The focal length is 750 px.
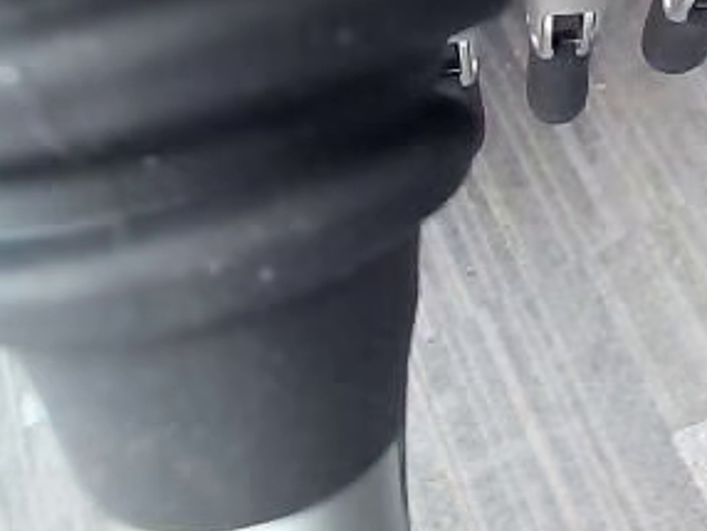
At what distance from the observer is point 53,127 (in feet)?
0.205

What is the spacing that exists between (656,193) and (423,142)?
569 mm

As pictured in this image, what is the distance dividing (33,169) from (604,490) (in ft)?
2.011

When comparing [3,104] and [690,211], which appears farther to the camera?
[690,211]

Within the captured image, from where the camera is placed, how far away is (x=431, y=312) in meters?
0.688

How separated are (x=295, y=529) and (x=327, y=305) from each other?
22mm

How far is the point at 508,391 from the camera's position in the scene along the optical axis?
647 millimetres

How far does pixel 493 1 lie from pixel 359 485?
0.051 metres

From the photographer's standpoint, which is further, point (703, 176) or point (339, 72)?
point (703, 176)

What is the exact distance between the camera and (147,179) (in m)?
0.067

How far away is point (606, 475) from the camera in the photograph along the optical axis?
1.979 feet

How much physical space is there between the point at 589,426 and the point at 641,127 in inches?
9.64

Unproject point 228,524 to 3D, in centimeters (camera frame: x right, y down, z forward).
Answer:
(-1.0, 2.1, 6.2)

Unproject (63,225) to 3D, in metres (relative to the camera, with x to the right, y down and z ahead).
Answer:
(-0.027, -0.004, 0.068)

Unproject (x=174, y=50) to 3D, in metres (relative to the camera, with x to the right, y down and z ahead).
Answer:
(-0.014, -0.017, 0.058)

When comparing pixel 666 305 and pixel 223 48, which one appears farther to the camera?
pixel 666 305

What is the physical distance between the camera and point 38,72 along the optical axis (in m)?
0.060

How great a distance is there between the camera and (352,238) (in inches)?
2.90

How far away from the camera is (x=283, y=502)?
62 millimetres

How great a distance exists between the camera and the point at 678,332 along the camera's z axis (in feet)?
1.905

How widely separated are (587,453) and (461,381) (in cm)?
11.9
